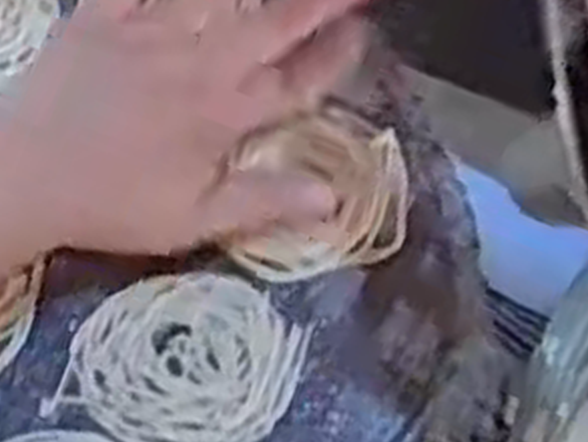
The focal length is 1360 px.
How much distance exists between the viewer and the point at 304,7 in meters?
0.488

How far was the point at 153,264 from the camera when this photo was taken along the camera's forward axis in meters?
0.507

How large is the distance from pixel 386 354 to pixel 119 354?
0.097 m

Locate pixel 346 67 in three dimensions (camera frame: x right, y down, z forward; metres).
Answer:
(0.020, -0.059, 0.532)

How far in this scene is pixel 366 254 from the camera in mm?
517

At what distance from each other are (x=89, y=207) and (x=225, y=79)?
0.221 ft

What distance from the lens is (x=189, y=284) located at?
1.652ft

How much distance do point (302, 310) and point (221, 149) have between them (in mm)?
67

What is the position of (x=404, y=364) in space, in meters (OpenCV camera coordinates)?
(0.040, 0.052, 0.499)

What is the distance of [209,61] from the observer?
18.78 inches

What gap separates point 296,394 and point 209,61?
4.81 inches

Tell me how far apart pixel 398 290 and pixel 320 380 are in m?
0.050

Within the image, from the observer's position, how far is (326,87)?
1.722 feet

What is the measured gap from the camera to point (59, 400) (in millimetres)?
481

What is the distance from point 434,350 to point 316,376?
4.5cm

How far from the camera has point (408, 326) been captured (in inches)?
19.99

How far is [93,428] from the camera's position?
47.7 centimetres

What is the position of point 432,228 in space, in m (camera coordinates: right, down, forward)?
(0.052, 0.003, 0.527)
